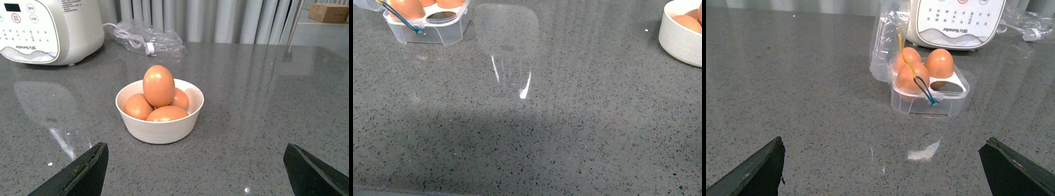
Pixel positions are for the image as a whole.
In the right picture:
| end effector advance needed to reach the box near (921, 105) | 18 centimeters |
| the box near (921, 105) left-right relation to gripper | Right |
